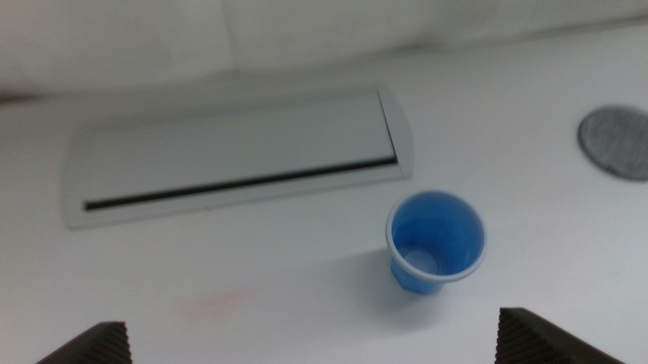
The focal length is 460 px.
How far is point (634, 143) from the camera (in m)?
0.439
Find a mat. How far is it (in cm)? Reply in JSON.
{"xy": [617, 143], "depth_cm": 43.6}
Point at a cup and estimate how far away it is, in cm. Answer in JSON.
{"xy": [435, 243], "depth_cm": 38.7}
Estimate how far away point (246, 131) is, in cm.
47.6
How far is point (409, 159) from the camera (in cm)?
44.9
